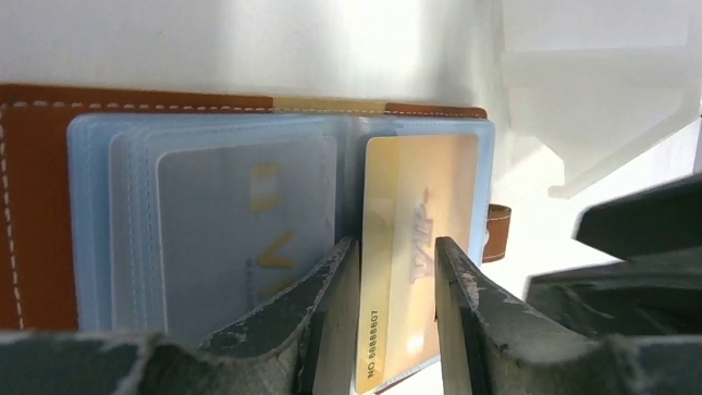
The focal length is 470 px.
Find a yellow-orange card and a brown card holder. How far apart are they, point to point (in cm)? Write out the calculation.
Yellow-orange card: at (421, 168), depth ≈ 15.2 cm
Brown card holder: at (26, 113), depth ≈ 8.7 cm
Gap across the image ≈ 7.7 cm
Depth gap = 15.2 - 8.7 = 6.5 cm
Distance = √(gap across the image² + depth gap²) = √(7.7² + 6.5²) = 10.1 cm
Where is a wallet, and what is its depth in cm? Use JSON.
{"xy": [174, 198], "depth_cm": 9.4}
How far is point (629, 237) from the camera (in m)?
0.157
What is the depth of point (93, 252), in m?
0.090
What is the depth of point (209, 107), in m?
0.114
